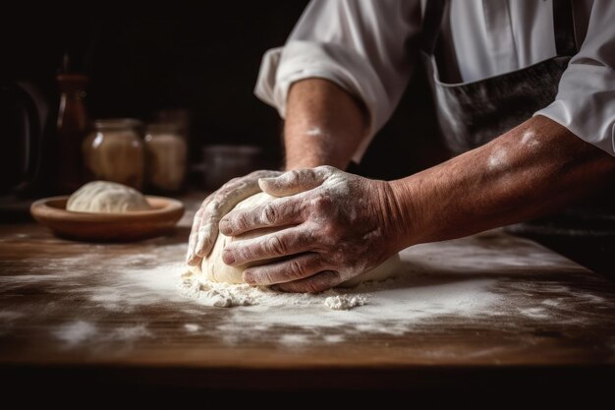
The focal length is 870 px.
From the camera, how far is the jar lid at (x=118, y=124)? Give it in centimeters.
139.4cm.
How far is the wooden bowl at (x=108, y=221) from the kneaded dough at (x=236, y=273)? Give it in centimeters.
24.0cm.
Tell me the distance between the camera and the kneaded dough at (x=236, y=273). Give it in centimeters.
94.4cm.
